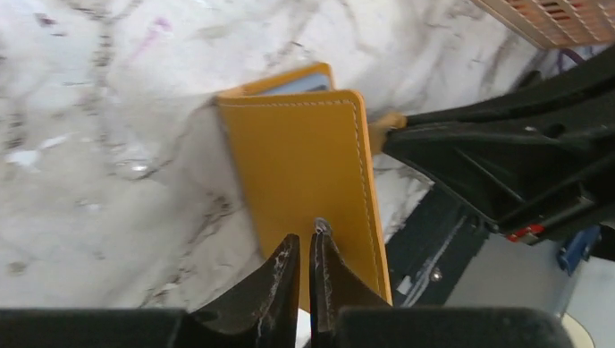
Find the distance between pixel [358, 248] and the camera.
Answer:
Looks like 14.1 cm.
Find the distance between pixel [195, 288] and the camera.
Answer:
Looks like 18.4 cm.
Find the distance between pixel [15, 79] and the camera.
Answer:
Looks like 13.1 cm.
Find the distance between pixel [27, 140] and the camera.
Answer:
Looks like 13.5 cm.
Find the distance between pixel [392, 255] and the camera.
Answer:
Looks like 29.8 cm.
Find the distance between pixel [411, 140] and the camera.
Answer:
Looks like 19.9 cm.
